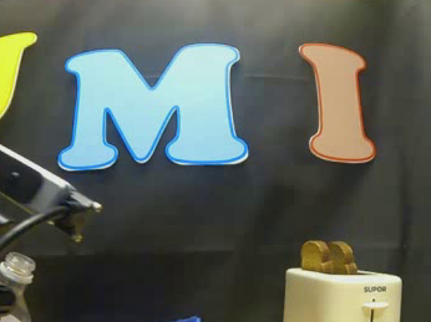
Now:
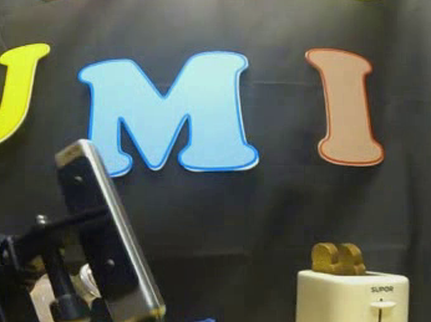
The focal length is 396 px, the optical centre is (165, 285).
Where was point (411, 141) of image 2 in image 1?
[404, 139]
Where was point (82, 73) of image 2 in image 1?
[69, 63]
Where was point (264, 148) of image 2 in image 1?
[254, 142]
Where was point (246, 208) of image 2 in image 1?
[234, 203]
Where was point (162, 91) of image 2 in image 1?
[151, 82]
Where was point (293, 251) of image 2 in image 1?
[282, 249]
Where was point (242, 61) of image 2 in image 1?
[233, 54]
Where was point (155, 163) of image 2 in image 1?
[141, 155]
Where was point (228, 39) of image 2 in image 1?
[220, 31]
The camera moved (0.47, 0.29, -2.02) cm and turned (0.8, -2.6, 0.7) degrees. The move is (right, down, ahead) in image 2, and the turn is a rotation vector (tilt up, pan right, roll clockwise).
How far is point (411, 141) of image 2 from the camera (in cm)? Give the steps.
Match in image 1: (404, 139)
Lens distortion: too large to triangulate
Estimated depth ≈ 67.0 cm
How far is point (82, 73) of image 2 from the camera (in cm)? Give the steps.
Match in image 1: (69, 63)
Lens distortion: too large to triangulate
Estimated depth ≈ 71.8 cm
